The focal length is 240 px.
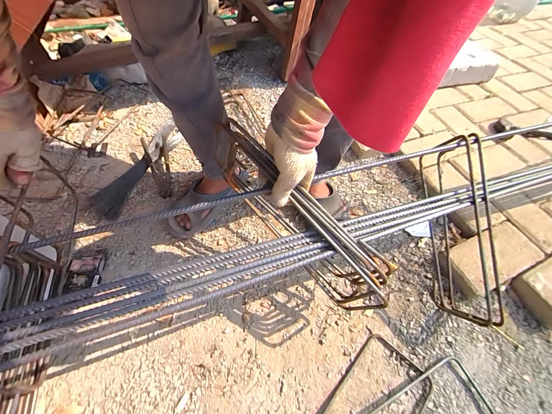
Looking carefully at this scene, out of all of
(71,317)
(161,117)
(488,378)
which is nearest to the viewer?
(71,317)

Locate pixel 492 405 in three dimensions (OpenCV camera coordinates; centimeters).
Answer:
(35.9, 32.8, 40.4)

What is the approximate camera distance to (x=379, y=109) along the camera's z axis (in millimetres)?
143

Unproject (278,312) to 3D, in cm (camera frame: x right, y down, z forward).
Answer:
(0.4, 21.5, 49.4)

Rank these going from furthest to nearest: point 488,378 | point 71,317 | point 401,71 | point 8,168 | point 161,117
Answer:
point 161,117, point 488,378, point 8,168, point 71,317, point 401,71

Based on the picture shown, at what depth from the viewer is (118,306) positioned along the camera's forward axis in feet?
1.021

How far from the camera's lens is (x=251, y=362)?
445 mm

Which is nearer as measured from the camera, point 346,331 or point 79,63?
point 346,331

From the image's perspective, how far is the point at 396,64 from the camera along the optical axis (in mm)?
127

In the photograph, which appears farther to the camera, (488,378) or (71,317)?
(488,378)

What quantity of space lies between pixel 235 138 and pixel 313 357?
1.359 feet

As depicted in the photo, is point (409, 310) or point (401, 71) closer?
point (401, 71)

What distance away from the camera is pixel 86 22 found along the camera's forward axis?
1.191 m

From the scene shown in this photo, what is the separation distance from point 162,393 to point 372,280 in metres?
0.401

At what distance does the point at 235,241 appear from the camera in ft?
1.931

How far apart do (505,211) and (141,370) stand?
0.817 metres

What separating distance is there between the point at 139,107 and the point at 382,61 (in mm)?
934

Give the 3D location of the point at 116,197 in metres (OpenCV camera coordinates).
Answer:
(-0.420, -0.024, 0.642)

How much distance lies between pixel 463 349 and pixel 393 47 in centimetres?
55.1

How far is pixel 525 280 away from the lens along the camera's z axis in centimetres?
47.1

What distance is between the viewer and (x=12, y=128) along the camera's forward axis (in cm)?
31.1

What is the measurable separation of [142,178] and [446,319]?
0.810m

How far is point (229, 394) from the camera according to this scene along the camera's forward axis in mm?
417
